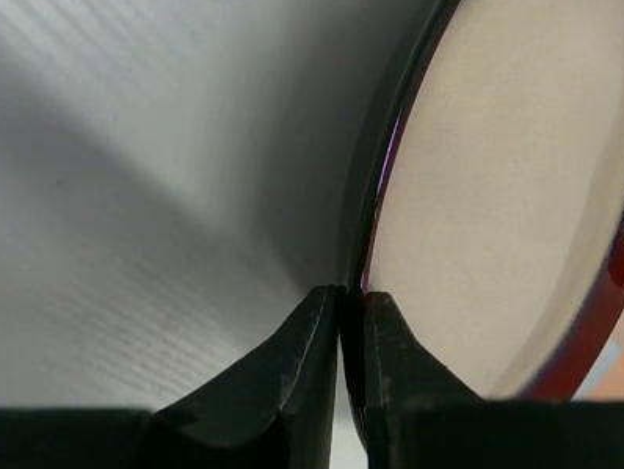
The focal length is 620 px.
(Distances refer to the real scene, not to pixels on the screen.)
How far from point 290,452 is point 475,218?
5.48 inches

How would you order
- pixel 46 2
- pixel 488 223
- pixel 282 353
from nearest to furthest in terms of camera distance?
pixel 282 353, pixel 46 2, pixel 488 223

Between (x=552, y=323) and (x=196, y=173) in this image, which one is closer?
(x=196, y=173)

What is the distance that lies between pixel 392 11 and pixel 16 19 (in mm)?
91

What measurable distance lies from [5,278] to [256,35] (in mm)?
79

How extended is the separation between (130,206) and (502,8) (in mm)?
114

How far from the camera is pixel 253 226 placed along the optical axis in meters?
0.170

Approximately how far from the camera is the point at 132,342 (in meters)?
0.165

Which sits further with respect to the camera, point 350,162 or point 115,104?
point 350,162

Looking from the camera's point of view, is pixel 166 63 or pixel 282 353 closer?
pixel 282 353

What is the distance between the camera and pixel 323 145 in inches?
6.74

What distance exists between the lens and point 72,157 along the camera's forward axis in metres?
0.138

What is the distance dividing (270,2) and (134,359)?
0.098 meters

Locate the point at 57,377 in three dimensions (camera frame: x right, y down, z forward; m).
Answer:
(-0.062, 0.035, 0.158)

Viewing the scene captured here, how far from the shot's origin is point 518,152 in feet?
0.670

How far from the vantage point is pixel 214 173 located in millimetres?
157

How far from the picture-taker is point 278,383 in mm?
88

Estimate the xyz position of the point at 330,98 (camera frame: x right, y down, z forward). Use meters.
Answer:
(0.005, -0.037, 0.166)

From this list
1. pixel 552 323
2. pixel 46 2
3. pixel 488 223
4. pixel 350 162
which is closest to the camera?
pixel 46 2

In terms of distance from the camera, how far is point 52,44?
5.00 inches

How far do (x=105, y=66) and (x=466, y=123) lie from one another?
0.101m

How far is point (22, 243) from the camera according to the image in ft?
0.459

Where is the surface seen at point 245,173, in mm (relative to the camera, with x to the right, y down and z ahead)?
(-17, -16, 162)
